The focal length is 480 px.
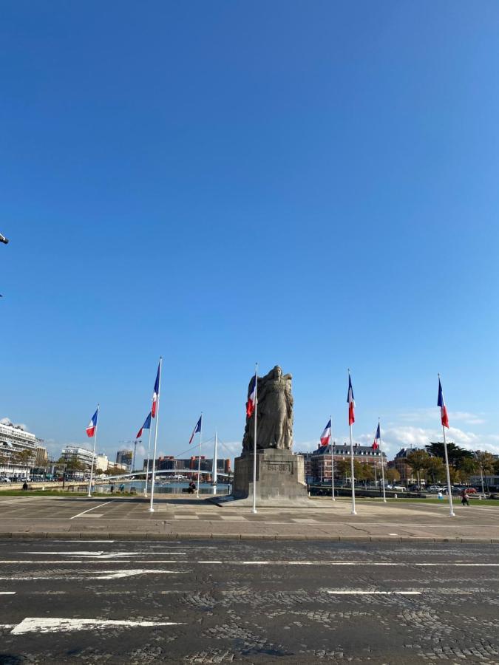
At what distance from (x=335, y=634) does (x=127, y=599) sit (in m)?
3.64

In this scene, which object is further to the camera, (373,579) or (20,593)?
(373,579)

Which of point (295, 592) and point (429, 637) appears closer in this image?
point (429, 637)

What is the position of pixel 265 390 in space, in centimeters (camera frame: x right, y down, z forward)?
(113, 405, 3344)

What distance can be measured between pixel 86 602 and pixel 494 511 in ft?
111

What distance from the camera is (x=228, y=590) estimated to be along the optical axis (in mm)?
9039

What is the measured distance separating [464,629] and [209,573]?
5.53m

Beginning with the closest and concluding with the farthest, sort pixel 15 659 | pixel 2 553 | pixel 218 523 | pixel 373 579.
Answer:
pixel 15 659
pixel 373 579
pixel 2 553
pixel 218 523

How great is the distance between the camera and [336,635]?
6.63 metres

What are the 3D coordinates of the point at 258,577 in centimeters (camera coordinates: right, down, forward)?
(19, 530, 1037)

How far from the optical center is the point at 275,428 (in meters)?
32.3

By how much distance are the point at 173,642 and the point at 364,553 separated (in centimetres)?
971

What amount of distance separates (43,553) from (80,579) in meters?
4.06

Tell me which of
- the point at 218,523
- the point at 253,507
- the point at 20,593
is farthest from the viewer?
the point at 253,507

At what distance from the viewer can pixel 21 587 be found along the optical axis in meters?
8.95

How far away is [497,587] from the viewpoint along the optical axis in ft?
33.1

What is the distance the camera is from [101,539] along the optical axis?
16.2m

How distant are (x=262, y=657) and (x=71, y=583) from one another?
204 inches

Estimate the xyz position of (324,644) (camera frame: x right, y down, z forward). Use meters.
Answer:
(0.97, 4.08, 6.26)

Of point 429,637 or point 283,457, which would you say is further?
point 283,457

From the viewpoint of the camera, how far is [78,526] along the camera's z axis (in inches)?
724

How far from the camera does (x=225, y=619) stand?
23.7 feet

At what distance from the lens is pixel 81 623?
269 inches
